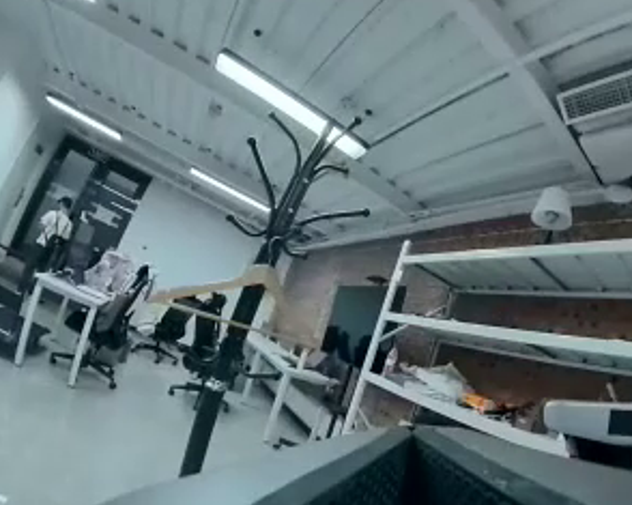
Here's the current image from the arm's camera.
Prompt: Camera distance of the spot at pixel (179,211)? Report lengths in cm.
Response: Roughly 577.7 centimeters from the viewpoint.

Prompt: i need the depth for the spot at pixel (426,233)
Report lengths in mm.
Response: Maybe 3273 millimeters.

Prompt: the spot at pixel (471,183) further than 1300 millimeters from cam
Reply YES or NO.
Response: YES

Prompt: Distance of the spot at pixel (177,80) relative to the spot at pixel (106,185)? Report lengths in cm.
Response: They're about 328.7 centimeters apart.

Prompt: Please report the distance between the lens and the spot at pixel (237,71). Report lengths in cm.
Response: I'd estimate 206.6 centimeters.

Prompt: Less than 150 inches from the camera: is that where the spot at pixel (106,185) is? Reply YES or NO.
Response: NO

